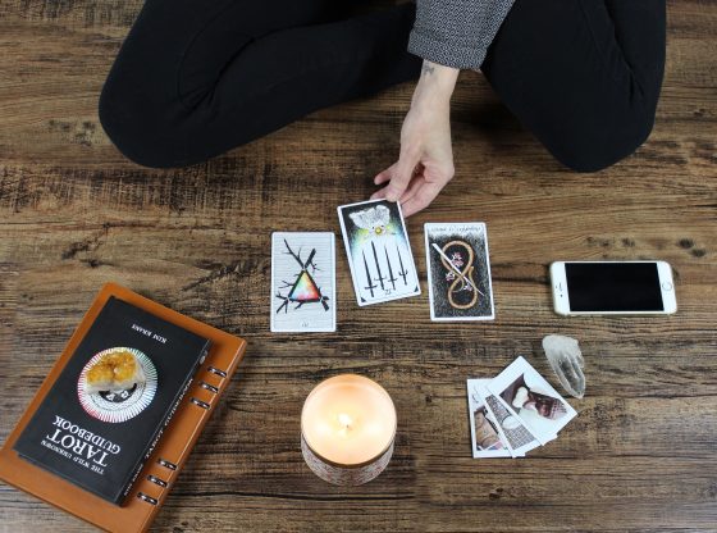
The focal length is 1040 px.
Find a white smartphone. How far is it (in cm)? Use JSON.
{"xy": [613, 288], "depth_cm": 114.9}
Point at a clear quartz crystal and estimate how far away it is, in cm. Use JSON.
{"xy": [566, 363], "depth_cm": 111.6}
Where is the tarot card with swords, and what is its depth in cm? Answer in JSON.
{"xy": [378, 251], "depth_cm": 115.0}
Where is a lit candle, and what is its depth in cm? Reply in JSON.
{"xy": [347, 429], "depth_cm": 99.6}
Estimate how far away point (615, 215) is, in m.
1.195
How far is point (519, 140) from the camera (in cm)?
122.5
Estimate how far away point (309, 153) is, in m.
1.201
